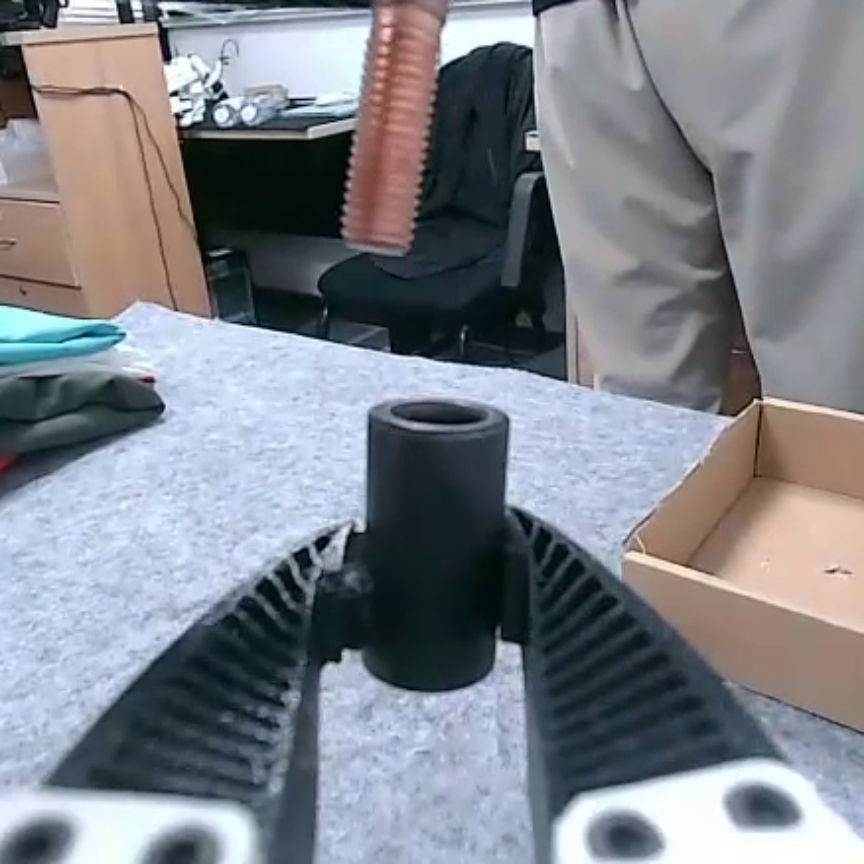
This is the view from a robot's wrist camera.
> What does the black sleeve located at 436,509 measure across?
approx. 1.9 cm
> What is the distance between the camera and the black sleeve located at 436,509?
approx. 11.6 cm
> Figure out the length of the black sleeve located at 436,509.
approx. 3.9 cm
